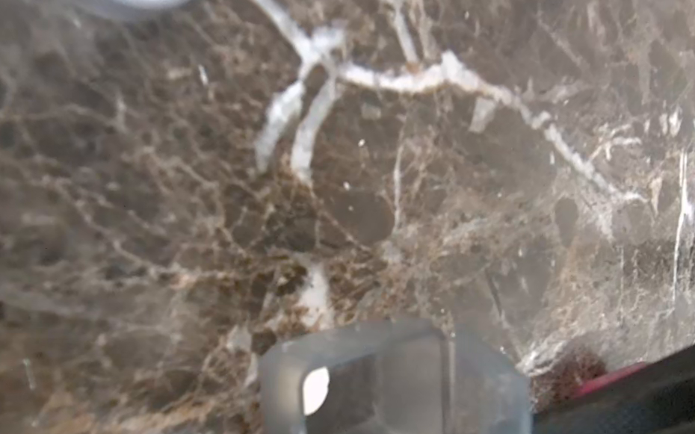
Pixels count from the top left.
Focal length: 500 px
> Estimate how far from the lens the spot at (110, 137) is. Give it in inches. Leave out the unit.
3.2
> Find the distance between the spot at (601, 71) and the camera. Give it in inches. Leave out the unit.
7.8
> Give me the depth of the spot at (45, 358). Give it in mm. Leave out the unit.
73
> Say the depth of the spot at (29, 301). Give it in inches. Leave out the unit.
2.9
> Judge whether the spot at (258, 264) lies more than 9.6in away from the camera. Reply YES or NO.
NO
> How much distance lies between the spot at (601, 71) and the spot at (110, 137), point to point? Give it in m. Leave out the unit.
0.180
